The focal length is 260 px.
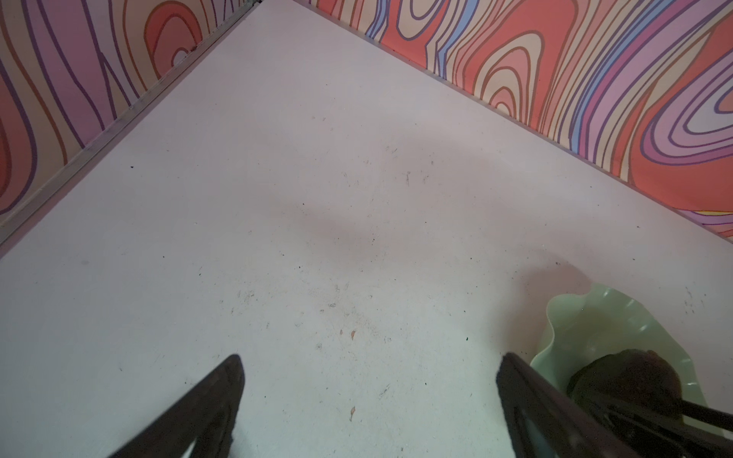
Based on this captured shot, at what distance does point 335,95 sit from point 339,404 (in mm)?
358

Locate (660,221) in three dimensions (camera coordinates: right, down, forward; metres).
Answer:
(0.530, -0.006, 0.465)

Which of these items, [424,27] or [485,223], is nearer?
[485,223]

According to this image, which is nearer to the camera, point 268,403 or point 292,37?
point 268,403

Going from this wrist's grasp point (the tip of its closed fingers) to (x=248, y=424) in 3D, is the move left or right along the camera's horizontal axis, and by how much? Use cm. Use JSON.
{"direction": "left", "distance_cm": 10.1}

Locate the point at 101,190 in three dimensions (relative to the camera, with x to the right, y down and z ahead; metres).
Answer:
(-0.264, -0.032, 0.253)

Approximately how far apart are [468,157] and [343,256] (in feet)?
0.817

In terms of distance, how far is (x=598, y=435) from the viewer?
0.060 metres

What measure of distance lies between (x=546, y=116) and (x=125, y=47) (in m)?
0.639

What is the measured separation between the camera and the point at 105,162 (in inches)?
10.34

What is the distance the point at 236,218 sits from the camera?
0.907ft

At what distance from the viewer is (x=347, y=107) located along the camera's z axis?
0.370 m

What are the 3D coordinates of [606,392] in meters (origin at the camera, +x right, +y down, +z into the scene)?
(0.216, 0.142, 0.233)

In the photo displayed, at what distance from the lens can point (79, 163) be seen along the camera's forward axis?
0.294 metres

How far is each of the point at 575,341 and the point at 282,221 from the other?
381 mm

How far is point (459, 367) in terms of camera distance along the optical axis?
280 mm

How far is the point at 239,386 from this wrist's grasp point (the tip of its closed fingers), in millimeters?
48

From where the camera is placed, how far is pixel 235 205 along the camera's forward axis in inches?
11.04

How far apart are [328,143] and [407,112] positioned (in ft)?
0.471

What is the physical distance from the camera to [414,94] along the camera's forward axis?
416 millimetres

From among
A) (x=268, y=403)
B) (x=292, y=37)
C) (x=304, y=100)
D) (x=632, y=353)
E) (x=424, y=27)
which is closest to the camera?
(x=268, y=403)

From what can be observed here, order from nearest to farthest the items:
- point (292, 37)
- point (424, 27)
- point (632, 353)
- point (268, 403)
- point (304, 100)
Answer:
1. point (268, 403)
2. point (632, 353)
3. point (304, 100)
4. point (292, 37)
5. point (424, 27)

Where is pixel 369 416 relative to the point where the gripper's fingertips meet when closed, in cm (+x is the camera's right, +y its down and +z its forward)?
(0.2, 11.9, 14.8)

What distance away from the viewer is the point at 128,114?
0.333m

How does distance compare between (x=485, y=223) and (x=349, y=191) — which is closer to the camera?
(x=349, y=191)

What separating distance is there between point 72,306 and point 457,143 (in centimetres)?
46.9

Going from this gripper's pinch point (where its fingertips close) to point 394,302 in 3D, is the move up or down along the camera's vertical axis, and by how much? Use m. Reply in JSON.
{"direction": "down", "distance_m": 0.029}
